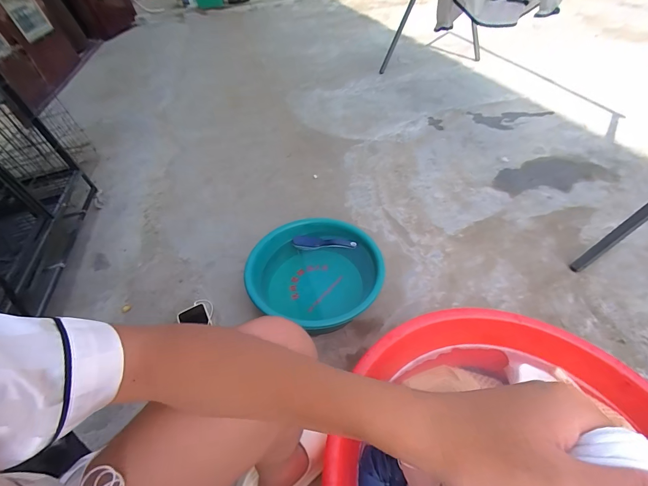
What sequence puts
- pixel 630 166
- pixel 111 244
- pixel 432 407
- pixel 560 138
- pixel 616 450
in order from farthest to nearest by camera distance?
pixel 560 138 → pixel 630 166 → pixel 111 244 → pixel 432 407 → pixel 616 450

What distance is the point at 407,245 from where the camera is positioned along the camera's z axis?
3.249 feet

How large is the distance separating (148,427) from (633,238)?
134.6 centimetres

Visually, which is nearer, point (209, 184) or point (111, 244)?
point (111, 244)

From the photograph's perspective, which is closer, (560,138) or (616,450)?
(616,450)

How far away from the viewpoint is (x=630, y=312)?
30.92 inches

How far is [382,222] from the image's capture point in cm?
107.3

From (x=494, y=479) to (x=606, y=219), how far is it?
1262mm

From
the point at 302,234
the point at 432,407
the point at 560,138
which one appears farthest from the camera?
the point at 560,138

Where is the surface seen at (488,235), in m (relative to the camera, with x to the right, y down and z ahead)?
(0.538, -0.024, 1.002)

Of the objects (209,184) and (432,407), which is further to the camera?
(209,184)

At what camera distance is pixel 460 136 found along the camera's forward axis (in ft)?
4.800

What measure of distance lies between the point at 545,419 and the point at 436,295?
75.0 centimetres

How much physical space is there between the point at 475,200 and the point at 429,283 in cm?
44.7

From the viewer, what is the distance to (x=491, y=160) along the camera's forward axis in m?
1.317

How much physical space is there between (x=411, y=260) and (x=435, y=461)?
827 millimetres

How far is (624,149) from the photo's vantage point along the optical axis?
130.1cm

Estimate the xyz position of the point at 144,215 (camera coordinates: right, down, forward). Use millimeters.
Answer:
(-697, -108, 1191)

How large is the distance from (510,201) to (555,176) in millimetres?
267

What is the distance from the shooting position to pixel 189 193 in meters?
1.305

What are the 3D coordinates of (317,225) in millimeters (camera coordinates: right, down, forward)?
(-21, -53, 906)

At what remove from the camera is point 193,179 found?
1350mm

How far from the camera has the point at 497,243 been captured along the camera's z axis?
967 millimetres
